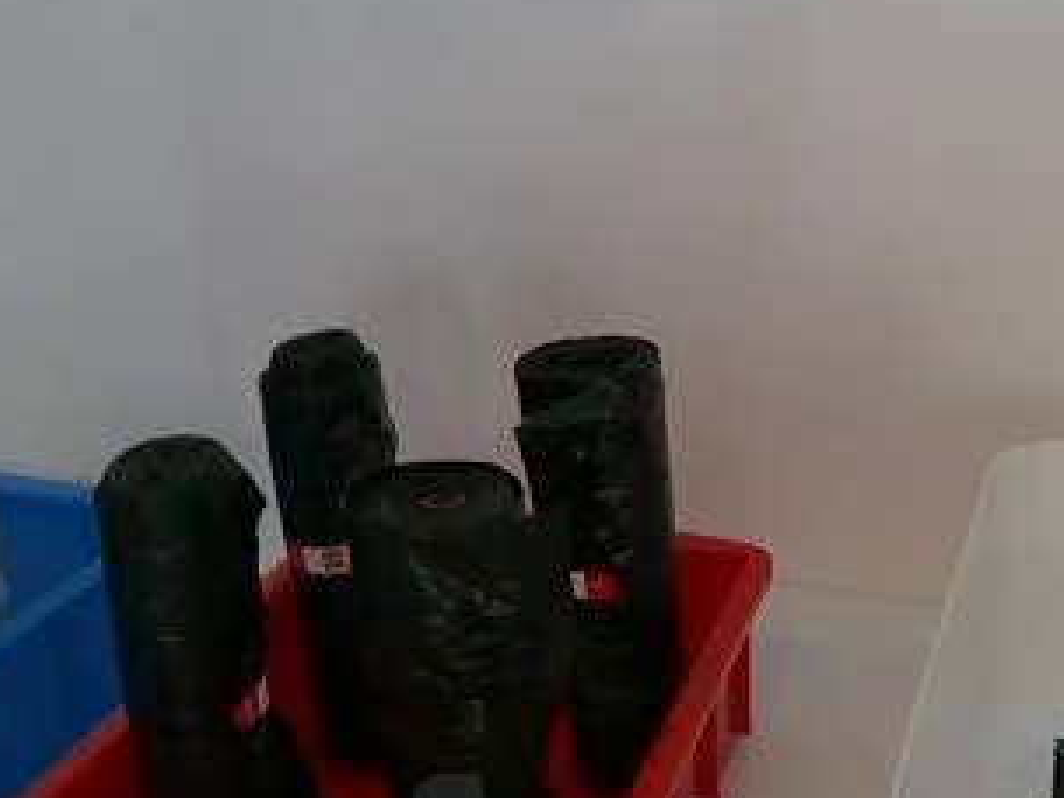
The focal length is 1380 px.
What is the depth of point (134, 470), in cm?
36.4
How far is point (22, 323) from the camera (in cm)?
70.2
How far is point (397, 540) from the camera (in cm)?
33.9
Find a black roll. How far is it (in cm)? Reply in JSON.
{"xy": [593, 400], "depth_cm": 42.6}
